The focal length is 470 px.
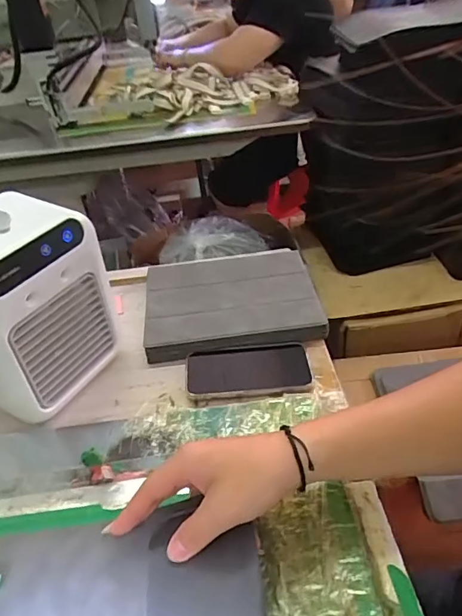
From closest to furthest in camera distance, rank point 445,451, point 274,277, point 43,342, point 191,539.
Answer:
point 191,539, point 445,451, point 43,342, point 274,277

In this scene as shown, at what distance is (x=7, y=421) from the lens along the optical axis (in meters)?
0.517

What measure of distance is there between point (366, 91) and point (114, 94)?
666 mm

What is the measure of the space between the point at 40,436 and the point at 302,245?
107.9 centimetres

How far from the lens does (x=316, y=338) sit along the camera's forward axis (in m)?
0.599

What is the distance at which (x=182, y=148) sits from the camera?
3.842 feet

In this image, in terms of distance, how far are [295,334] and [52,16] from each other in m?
1.267

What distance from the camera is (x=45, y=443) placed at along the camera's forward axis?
1.641ft

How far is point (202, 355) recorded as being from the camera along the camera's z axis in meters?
0.593

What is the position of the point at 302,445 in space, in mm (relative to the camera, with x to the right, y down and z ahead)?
(56, 108, 369)

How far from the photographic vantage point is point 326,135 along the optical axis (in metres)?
1.254

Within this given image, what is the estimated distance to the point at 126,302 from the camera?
2.234 feet

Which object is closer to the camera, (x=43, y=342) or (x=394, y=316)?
(x=43, y=342)

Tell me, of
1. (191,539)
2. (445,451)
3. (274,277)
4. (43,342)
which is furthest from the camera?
(274,277)

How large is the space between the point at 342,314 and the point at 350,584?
0.899m

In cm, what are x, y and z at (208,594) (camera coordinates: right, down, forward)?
(-1.7, 21.5, 35.2)

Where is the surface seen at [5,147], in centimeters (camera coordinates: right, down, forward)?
(-61.6, -43.8, 128.4)

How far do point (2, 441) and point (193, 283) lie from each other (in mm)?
309

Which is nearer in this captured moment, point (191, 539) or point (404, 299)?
point (191, 539)

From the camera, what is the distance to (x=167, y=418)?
510mm

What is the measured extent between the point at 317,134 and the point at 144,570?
1.130m

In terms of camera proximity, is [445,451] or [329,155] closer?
[445,451]

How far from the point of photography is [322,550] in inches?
15.57
